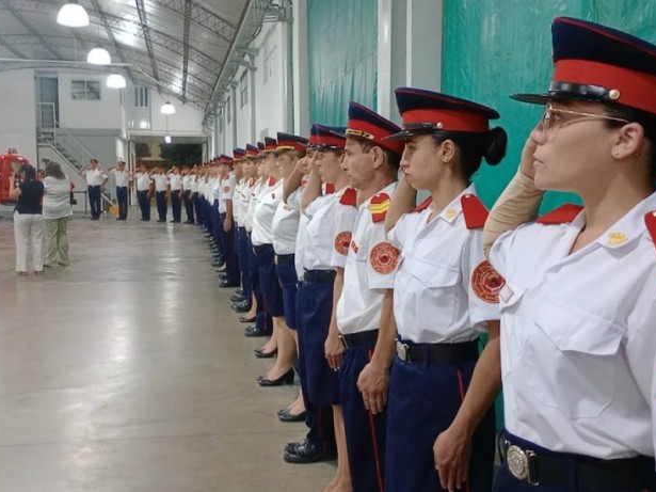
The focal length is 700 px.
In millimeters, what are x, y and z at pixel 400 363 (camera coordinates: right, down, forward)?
(205, 332, 1986)

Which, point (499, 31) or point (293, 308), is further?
point (293, 308)

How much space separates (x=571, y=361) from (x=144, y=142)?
1336 inches

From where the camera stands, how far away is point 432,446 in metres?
1.90

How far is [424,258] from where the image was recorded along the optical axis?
6.25 ft

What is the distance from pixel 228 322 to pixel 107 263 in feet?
15.5

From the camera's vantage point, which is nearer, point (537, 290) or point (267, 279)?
point (537, 290)

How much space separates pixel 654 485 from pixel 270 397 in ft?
10.9

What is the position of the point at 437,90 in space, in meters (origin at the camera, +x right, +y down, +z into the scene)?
(0.61, -0.87, 3.91)

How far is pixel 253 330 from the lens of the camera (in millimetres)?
5931

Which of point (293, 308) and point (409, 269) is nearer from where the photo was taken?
point (409, 269)

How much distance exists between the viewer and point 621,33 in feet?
3.75

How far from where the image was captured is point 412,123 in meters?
2.06

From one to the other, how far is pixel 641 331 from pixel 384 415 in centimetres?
140

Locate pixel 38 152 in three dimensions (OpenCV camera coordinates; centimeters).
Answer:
(-1058, -344, 2604)

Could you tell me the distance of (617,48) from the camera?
44.8 inches

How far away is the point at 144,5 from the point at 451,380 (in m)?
14.8

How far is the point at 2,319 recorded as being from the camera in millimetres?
6585

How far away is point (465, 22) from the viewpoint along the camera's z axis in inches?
140

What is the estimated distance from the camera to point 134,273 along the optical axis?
9.42 metres

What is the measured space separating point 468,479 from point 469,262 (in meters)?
0.61

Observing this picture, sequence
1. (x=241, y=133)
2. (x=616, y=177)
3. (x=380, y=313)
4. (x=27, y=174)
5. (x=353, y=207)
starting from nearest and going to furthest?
(x=616, y=177)
(x=380, y=313)
(x=353, y=207)
(x=27, y=174)
(x=241, y=133)

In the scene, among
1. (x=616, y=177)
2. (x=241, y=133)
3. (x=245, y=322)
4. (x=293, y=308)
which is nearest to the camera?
(x=616, y=177)
